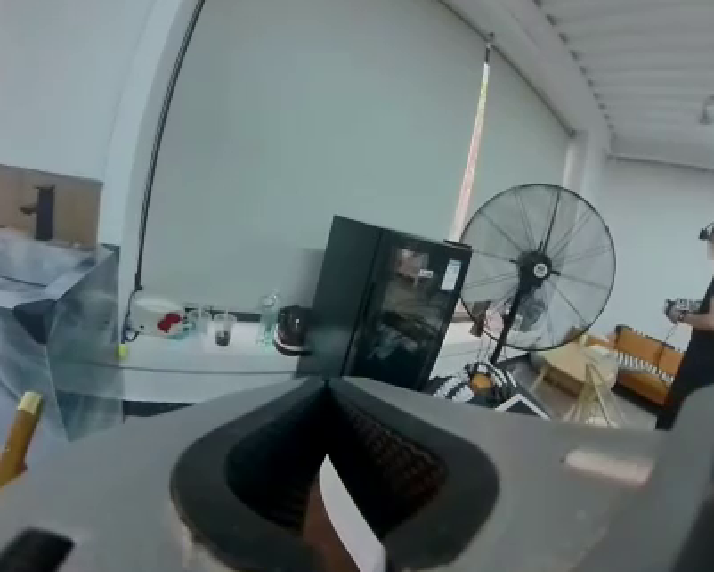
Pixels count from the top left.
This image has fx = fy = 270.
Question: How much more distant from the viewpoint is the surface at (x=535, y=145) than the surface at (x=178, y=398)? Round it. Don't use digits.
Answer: forty-one inches

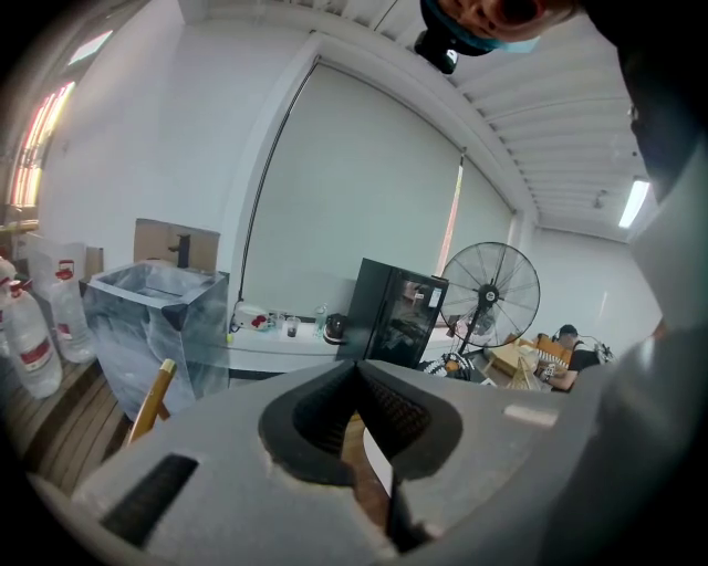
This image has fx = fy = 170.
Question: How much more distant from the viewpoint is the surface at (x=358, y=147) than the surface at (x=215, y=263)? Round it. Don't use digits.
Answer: thirteen inches

